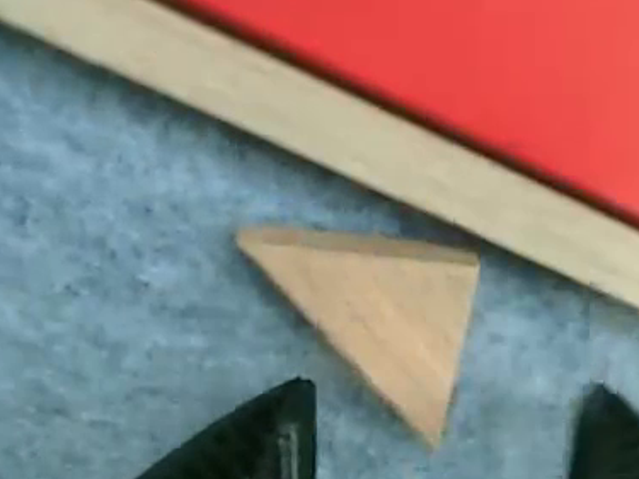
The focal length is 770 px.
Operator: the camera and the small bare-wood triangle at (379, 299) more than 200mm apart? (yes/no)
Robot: No
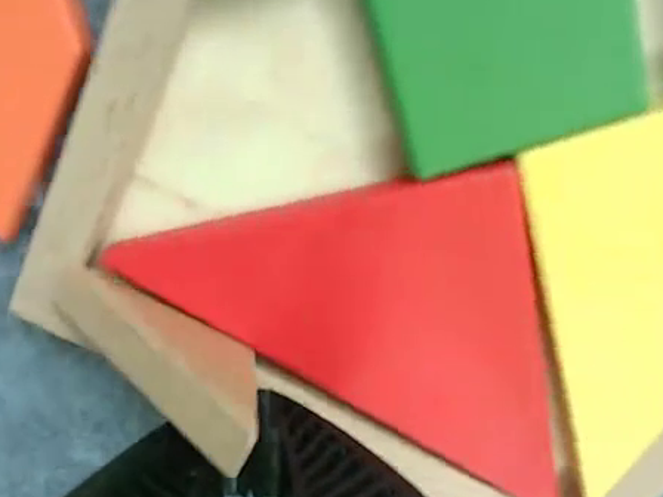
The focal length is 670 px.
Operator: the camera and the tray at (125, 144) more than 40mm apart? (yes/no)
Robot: Yes
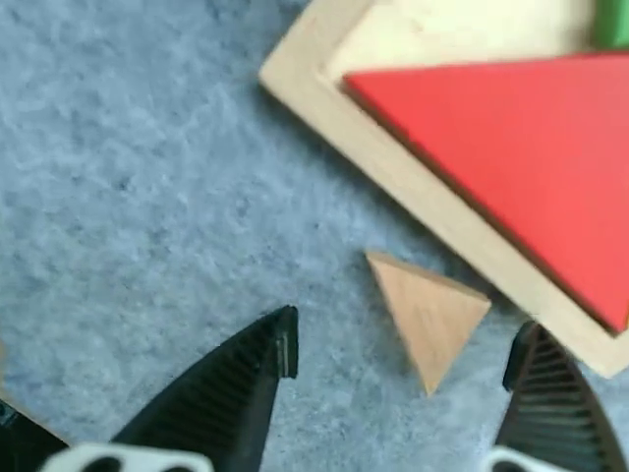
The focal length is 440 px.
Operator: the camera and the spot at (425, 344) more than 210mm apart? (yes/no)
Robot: No
